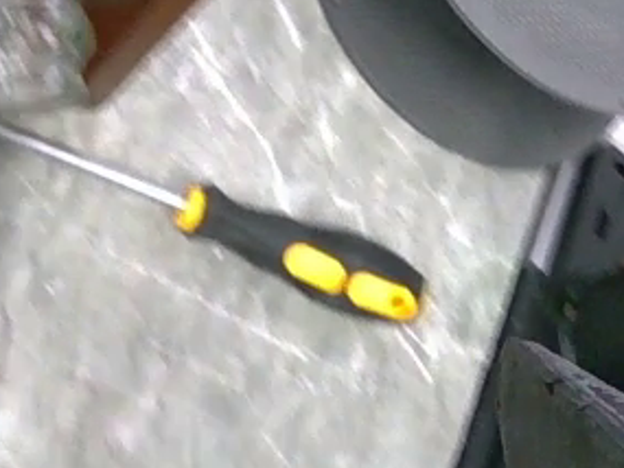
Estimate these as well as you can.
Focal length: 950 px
Question: distance camera point (x=5, y=447)
Report lengths in inches. Answer in a sentence.
Answer: I'd say 11.8 in.

Question: So how far away from us is point (x=590, y=449) in this picture? Report lengths in inches. Tell me briefly.
Answer: Close to 4.3 in.

Question: Quick one: point (x=307, y=232) or point (x=349, y=57), which is farther out from the camera? Answer in a sentence.
Answer: It's point (x=349, y=57).

Question: I want to know how far point (x=263, y=169) is from the camera. Report lengths in inches. Tell me briefly.
Answer: Estimated at 14.9 in.

Question: depth from camera for point (x=406, y=252)
Report lengths in inches. Tell me briefly.
Answer: 16.0 in.

Question: Camera-to-point (x=40, y=246) range? Report lengths in inches. Tell me briefly.
Answer: Around 12.7 in.

